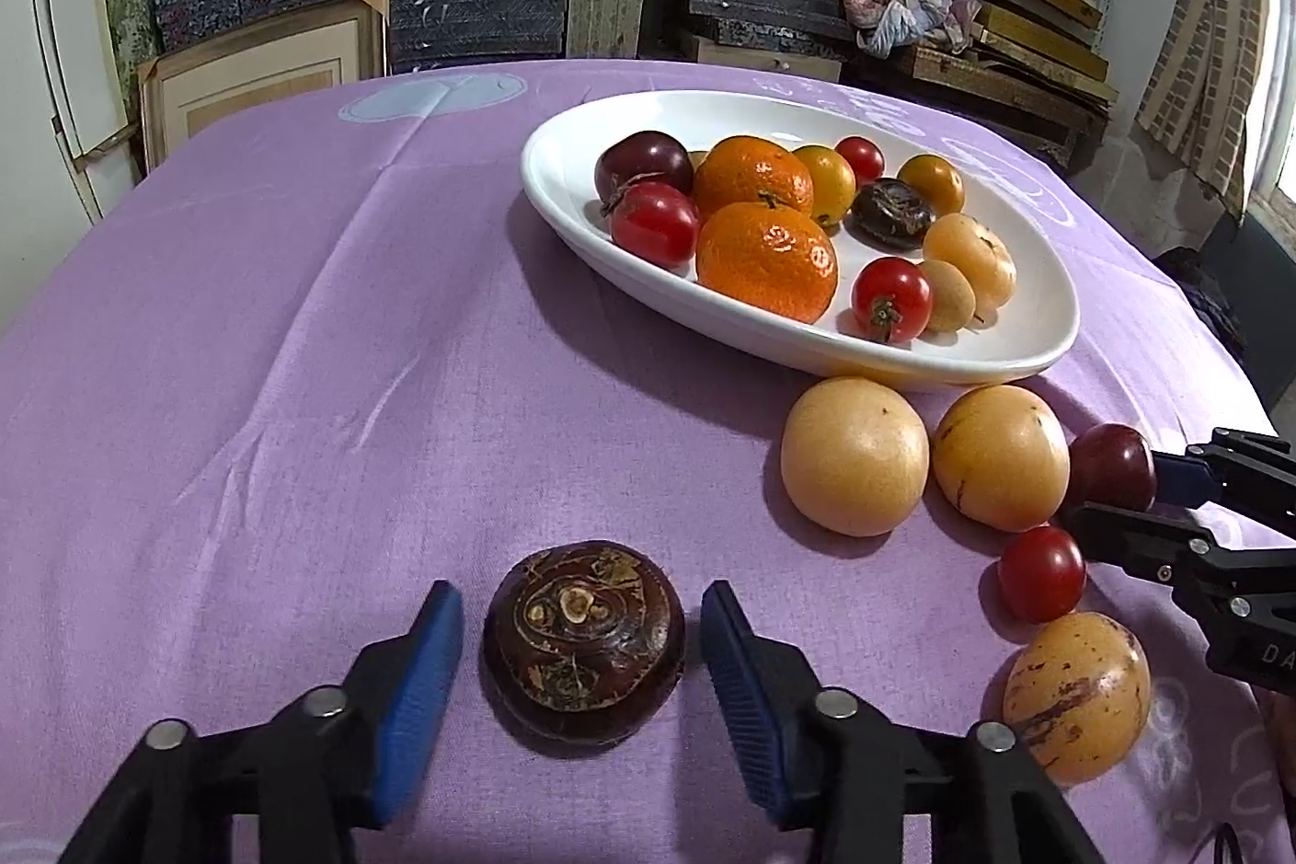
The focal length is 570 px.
How far is the dark brown wrinkled fruit at (583, 627) from me, looking through this camera? Reply in plain English. -> Relative to the camera, the dark brown wrinkled fruit at (583, 627) sits at a depth of 0.103 m.
Determine the physical width of the dark brown wrinkled fruit at (583, 627). Reply in plain English. -> The breadth of the dark brown wrinkled fruit at (583, 627) is about 0.040 m.
What's the length of the vector from the cherry tomato at (890, 294) to the speckled yellow fruit at (854, 443)? Reply in plain English. -> As the crow flies, the cherry tomato at (890, 294) to the speckled yellow fruit at (854, 443) is 0.068 m.
Checking: how far is the cherry tomato at (890, 294) from my camera right now? Reply in plain English. -> Along the camera's viewing axis, the cherry tomato at (890, 294) is 0.162 m out.
Report the depth value at the white oval plate. Reply in plain English. -> In camera coordinates, the white oval plate has a depth of 0.173 m.
